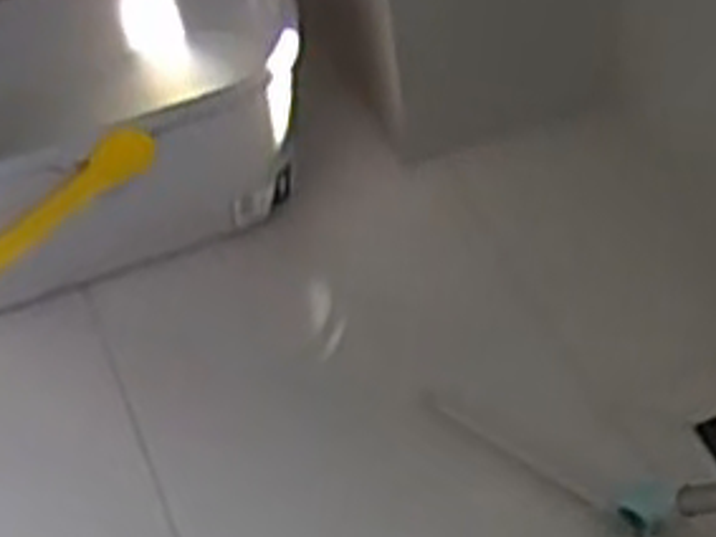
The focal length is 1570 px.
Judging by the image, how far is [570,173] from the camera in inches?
62.53

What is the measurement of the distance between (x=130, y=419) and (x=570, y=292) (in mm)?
456

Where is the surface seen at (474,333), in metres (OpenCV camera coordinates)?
(0.125, 0.069, 1.668)

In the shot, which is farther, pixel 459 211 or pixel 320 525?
pixel 459 211

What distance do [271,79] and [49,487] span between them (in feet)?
1.460

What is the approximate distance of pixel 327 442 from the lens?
1526 millimetres

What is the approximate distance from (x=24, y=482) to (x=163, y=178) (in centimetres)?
31.9

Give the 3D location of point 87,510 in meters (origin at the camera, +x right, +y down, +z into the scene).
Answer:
(-0.254, 0.227, 1.507)

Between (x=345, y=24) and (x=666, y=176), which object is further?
(x=345, y=24)

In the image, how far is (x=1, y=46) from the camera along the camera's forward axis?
5.090 feet

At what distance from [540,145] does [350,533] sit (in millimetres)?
450

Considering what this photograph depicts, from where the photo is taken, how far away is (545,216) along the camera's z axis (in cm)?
161.4

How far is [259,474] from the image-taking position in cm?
151.7

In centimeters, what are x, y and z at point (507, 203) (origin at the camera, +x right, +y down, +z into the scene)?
(15.8, -6.8, 165.0)

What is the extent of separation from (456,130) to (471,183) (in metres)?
0.068

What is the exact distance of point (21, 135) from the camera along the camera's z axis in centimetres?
149.9

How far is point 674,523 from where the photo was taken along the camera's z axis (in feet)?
4.281

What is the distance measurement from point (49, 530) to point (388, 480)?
0.320m

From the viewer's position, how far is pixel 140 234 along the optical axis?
155.4 cm

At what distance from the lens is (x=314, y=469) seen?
1.503 m

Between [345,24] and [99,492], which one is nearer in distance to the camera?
[99,492]
